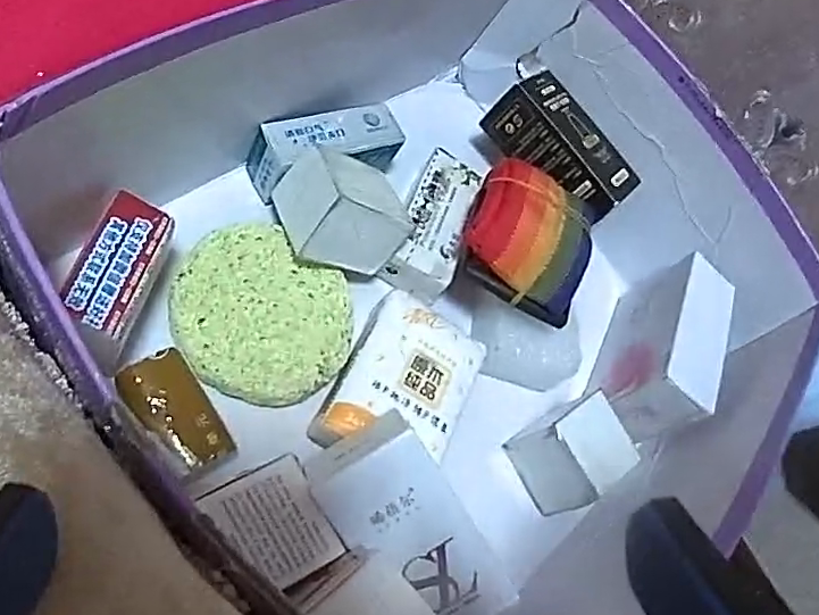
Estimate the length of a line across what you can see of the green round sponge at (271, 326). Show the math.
Physical span ≈ 7.9 cm
Edge pixels: (184, 261), (335, 373)
Apparent span = √((335 − 184)² + (373 − 261)²) = 188 px
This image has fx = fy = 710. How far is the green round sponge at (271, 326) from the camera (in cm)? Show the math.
Depth = focal length × physical span / apparent span = 710 × 7.9 / 188 = 29.8 cm
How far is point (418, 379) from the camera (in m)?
0.298
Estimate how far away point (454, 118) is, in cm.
39.2
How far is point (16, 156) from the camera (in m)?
0.195
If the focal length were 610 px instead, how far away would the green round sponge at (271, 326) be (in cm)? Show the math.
Depth = focal length × physical span / apparent span = 610 × 7.9 / 188 = 25.6 cm
